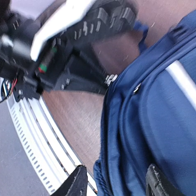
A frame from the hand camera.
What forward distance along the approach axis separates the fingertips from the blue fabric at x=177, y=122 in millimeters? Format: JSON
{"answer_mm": 30}
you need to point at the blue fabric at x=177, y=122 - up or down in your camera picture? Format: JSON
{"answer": "up"}
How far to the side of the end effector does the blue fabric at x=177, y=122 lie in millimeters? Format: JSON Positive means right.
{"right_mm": 54}
